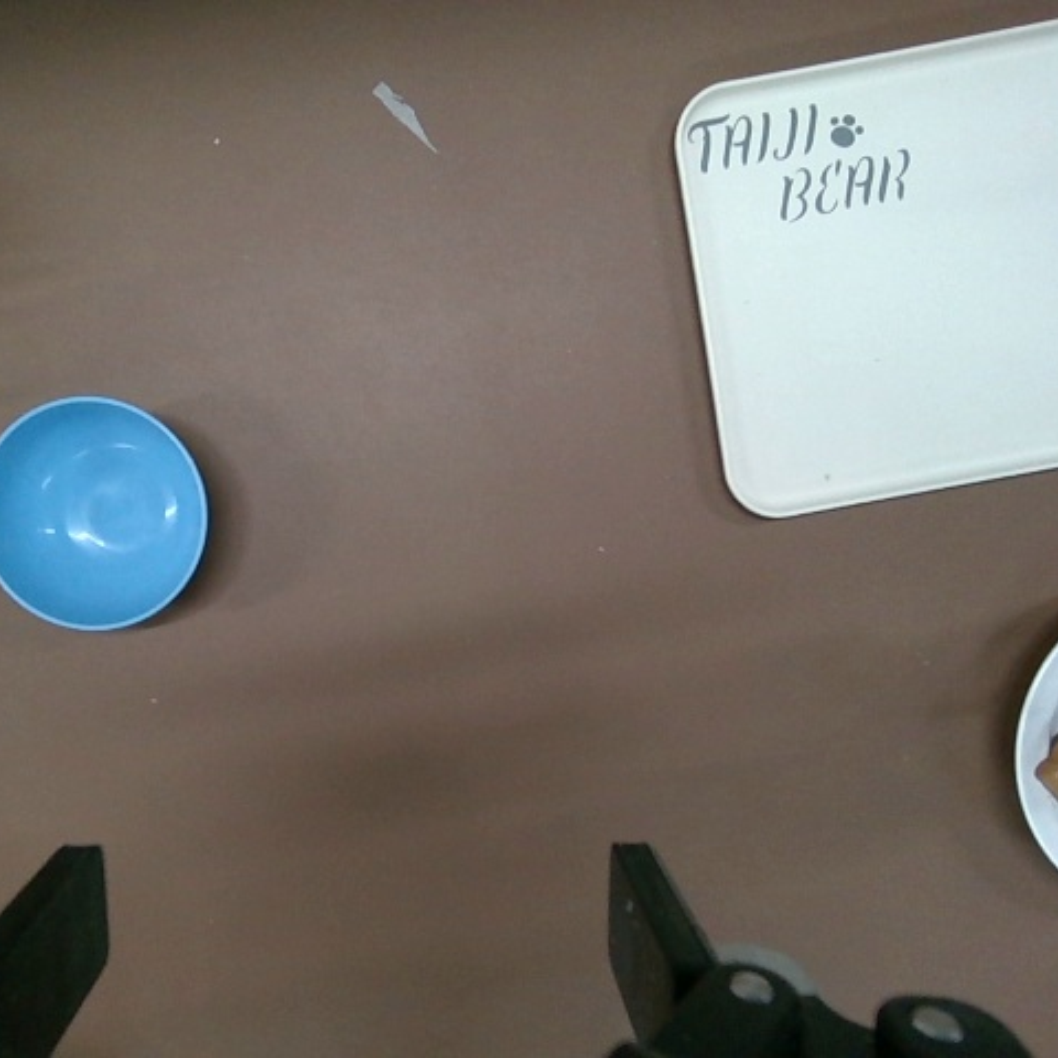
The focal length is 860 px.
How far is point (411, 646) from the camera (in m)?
0.541
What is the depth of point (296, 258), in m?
0.523
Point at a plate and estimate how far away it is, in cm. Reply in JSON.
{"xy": [1039, 710], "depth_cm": 52.0}
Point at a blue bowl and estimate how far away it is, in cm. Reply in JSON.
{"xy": [91, 514], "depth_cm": 52.4}
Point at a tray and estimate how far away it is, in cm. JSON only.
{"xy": [926, 265], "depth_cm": 52.0}
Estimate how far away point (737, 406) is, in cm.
52.7
